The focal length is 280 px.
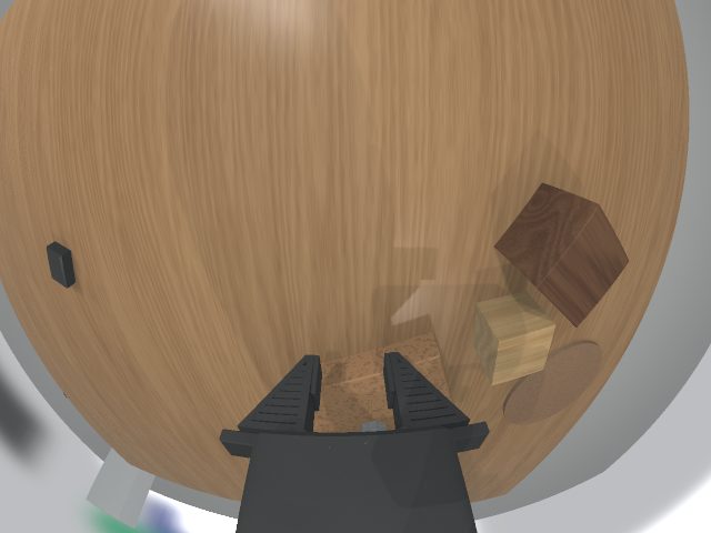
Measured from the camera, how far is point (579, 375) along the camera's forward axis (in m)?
0.175

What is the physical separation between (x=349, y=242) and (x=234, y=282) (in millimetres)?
66

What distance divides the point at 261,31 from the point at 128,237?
0.135m

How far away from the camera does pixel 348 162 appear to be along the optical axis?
0.114 metres

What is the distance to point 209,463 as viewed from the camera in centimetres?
26.0

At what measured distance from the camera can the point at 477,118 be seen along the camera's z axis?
103 mm

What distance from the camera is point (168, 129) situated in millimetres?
104

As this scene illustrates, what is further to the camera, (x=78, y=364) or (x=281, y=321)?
(x=78, y=364)

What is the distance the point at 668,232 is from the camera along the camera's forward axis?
120 mm

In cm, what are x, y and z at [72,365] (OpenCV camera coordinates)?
(-34.4, 12.1, 19.8)

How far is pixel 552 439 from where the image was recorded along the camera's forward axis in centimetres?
23.6

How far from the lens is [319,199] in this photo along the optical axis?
12.1 centimetres

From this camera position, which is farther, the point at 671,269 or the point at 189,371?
the point at 671,269

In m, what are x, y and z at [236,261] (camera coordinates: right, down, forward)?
(-0.062, -0.003, 0.135)

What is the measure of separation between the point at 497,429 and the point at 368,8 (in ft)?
1.044

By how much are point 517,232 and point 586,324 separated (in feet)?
0.386

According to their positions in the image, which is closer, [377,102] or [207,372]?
[377,102]
